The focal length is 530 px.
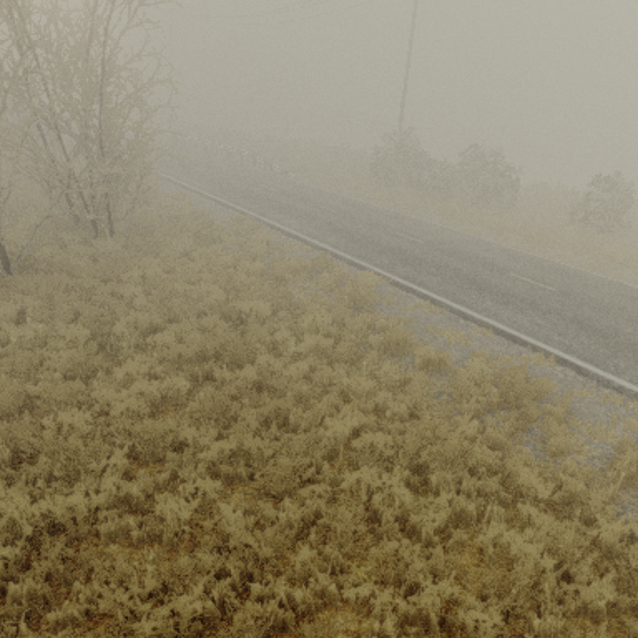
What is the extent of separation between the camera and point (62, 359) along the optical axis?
993 centimetres

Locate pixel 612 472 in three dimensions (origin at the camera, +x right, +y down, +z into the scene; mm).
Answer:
(4231, 2207, 7051)

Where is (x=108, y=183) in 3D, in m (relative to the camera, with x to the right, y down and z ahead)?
(-6.09, -3.95, 17.07)

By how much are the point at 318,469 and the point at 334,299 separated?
7.11 metres

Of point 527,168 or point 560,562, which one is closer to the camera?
point 560,562

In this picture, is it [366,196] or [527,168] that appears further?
[527,168]

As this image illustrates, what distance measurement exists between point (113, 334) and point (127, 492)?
16.9ft

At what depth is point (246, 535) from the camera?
5574mm

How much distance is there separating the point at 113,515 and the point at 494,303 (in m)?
10.6

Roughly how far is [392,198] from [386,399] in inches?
874

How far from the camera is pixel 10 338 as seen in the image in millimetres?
10629

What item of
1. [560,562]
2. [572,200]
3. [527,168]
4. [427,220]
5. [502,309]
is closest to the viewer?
[560,562]

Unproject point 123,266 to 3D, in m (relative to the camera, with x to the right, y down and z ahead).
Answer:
(-5.16, -1.36, 15.33)

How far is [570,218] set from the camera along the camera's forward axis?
2576cm

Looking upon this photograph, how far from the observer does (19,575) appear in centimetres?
568

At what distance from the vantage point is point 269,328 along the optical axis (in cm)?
1198

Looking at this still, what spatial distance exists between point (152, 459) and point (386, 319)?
654 centimetres

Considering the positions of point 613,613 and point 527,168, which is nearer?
point 613,613

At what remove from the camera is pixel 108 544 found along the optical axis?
20.7ft

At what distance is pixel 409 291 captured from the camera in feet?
48.9

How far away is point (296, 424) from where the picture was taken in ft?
27.7

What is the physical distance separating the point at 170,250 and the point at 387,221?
9.94 m

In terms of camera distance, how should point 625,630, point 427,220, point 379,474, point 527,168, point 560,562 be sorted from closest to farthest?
point 625,630
point 560,562
point 379,474
point 427,220
point 527,168
